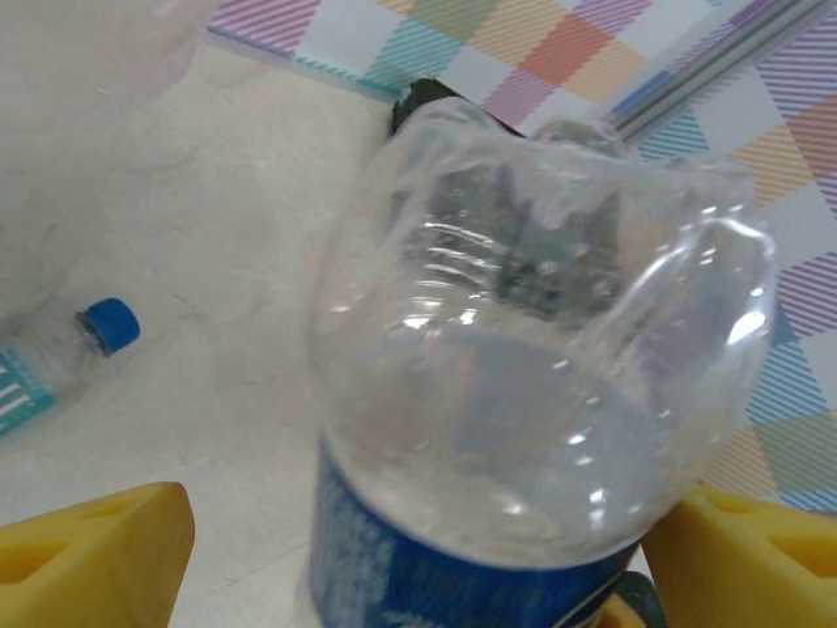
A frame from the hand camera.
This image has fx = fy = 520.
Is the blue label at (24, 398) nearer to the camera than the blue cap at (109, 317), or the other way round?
Pretty sure it's the blue label.
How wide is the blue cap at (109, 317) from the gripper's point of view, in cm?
2.3 cm
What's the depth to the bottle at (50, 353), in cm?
It's about 27.3 cm away.
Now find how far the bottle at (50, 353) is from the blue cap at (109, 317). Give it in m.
Around 0.036 m, point to point.
